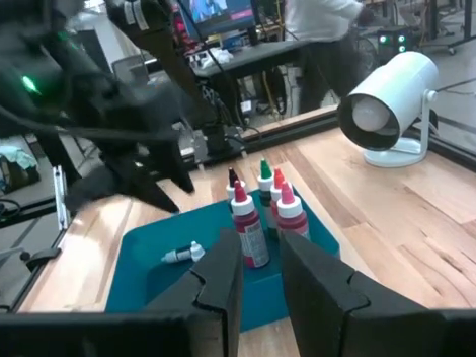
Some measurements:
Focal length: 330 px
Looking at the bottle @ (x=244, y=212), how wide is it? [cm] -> About 3.0 cm, judging by the image.
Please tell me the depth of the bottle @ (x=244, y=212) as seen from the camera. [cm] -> 39.8 cm from the camera.
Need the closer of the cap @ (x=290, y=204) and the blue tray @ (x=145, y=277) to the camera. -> The cap is nearer.
